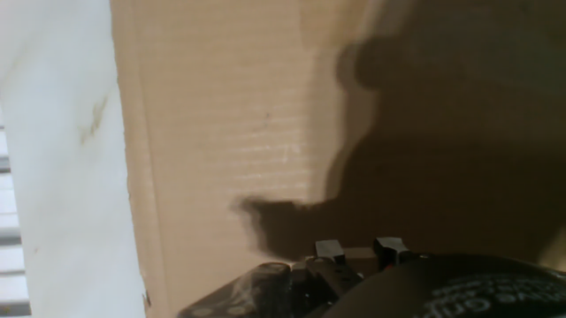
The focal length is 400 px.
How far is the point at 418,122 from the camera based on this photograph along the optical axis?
0.744 feet

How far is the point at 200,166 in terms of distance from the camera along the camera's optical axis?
0.767ft

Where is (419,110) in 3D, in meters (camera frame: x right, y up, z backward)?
(0.074, 0.029, -0.226)

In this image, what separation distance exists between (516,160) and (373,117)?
8.3 cm

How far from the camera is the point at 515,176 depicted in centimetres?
22.7

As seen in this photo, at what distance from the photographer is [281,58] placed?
0.227 m

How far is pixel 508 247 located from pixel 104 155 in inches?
9.50

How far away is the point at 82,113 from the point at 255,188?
11.1 centimetres

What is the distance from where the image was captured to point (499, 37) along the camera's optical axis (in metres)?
0.222

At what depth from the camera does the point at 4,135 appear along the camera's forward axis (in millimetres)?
239

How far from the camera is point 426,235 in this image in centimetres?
23.2

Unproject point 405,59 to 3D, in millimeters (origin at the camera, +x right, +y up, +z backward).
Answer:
(65, 57, -224)

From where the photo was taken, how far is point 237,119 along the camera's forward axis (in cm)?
23.1

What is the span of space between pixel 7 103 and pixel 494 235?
29.5 centimetres

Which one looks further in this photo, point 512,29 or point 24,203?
point 24,203

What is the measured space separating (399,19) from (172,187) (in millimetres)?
160

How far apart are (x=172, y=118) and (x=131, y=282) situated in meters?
0.102

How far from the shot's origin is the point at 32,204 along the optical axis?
0.794 feet

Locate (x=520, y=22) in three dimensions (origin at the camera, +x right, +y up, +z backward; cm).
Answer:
(12.7, 7.7, -22.1)
